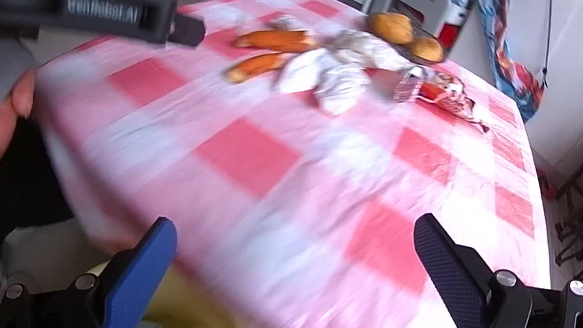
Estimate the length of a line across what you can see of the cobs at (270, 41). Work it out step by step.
Actual size ~ 9.0 cm
Edge pixels: (234, 42), (316, 41)
Size in pixels = sqrt((316 - 234)**2 + (42 - 41)**2) = 82 px
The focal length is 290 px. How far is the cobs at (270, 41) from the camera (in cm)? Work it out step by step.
Depth = focal length * actual size / size in pixels = 290 * 9.0 / 82 = 31.8 cm
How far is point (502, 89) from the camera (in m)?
1.02
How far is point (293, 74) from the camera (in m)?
0.27
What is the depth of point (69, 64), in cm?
20.6
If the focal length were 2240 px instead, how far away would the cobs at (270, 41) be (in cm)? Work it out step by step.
Depth = focal length * actual size / size in pixels = 2240 * 9.0 / 82 = 245.9 cm
